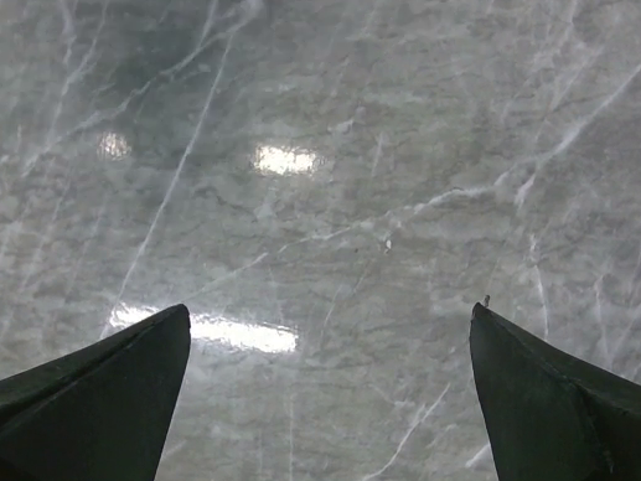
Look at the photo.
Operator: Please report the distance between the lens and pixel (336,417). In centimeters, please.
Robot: Roughly 33.4cm from the viewpoint.
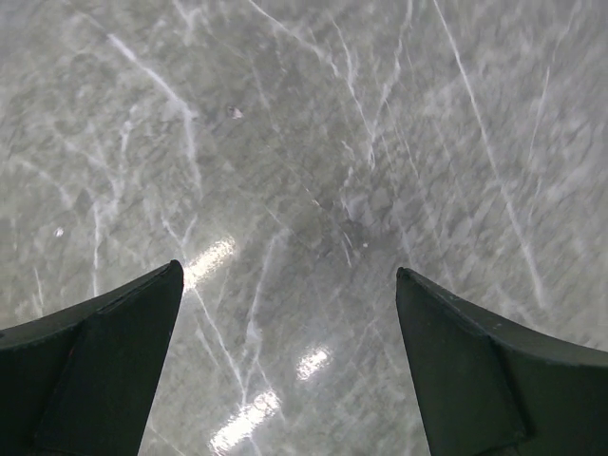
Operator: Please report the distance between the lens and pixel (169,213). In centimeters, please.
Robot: Roughly 31.2cm from the viewpoint.
